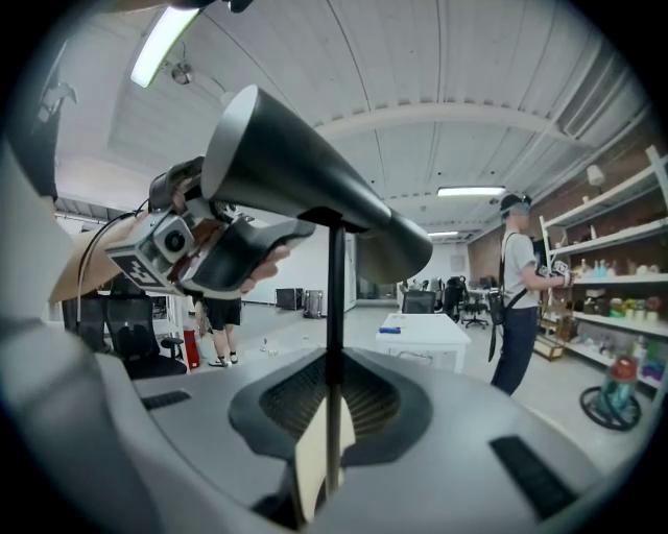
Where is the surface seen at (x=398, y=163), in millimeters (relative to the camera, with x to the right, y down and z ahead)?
(933, -1620, 2025)

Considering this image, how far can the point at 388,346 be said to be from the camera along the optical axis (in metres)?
0.945

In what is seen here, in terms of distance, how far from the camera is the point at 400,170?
2196 mm

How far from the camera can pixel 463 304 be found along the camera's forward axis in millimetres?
3033

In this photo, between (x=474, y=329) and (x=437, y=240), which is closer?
(x=474, y=329)

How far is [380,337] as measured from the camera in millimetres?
1004

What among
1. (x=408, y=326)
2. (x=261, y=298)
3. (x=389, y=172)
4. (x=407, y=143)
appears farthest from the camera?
(x=261, y=298)

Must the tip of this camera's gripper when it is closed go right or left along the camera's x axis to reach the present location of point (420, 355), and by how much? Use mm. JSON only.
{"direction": "right", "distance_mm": 1221}

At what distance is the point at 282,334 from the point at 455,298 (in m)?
3.484

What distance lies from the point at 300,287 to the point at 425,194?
4.136 metres

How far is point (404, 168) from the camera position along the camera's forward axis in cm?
213.0

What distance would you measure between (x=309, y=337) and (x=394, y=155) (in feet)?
11.585

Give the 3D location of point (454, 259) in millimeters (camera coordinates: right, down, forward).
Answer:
(3874, -356, 4456)

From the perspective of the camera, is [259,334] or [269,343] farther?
[259,334]

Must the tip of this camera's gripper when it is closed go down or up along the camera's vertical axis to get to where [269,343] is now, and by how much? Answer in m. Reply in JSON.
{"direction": "down", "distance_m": 1.299}

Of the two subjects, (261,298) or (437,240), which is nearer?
(437,240)

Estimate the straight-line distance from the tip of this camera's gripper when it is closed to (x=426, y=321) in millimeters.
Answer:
1454

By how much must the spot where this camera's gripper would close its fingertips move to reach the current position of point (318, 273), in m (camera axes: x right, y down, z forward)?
(-0.510, 0.060, 4.456)

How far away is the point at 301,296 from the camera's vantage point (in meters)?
4.833

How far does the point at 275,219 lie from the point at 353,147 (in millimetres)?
2596

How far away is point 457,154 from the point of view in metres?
1.630

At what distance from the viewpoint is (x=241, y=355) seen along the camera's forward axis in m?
2.049

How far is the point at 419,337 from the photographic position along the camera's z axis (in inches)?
36.16

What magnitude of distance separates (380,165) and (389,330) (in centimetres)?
232.0

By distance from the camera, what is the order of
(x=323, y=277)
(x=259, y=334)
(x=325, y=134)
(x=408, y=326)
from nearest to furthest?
1. (x=408, y=326)
2. (x=325, y=134)
3. (x=259, y=334)
4. (x=323, y=277)

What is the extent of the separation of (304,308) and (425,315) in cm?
398.2

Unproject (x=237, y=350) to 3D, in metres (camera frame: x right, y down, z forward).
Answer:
(-1.623, 1.329, 2.160)
